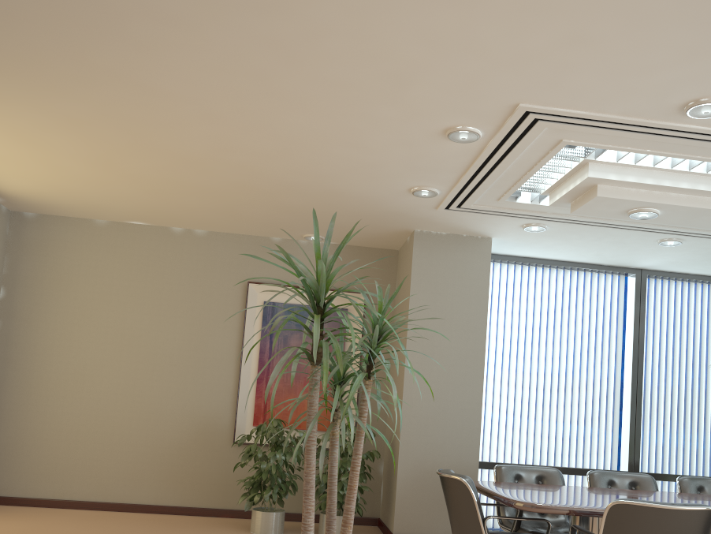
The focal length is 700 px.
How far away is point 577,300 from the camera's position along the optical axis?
7.77 metres

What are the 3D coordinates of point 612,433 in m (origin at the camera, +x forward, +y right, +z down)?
(7.58, 2.87, 1.85)

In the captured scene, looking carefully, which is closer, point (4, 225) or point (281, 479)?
point (281, 479)

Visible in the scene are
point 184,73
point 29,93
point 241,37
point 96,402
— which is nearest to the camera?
point 241,37

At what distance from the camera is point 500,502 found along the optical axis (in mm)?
4423

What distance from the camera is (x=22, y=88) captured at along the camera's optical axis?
14.6ft

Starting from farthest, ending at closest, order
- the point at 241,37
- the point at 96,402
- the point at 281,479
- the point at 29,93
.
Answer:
the point at 96,402
the point at 281,479
the point at 29,93
the point at 241,37

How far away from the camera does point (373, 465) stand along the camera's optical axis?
7362mm

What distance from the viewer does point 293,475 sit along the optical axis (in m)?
6.56

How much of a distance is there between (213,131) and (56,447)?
13.6ft

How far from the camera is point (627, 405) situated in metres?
7.58

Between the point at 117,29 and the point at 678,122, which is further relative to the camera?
the point at 678,122

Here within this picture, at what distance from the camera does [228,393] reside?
290 inches

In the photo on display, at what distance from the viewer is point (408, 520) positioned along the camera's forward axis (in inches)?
252

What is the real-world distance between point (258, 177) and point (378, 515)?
386cm

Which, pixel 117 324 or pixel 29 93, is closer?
pixel 29 93

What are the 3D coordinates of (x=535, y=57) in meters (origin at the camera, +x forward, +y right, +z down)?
(3.58, 0.90, -1.03)

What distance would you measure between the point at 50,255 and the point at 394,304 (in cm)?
370

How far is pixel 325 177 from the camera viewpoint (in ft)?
18.5

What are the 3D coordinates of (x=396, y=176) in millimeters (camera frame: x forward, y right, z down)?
(5456, 313, -690)

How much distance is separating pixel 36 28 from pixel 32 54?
0.32 metres

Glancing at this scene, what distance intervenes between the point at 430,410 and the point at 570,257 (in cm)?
238

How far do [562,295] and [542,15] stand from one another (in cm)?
505
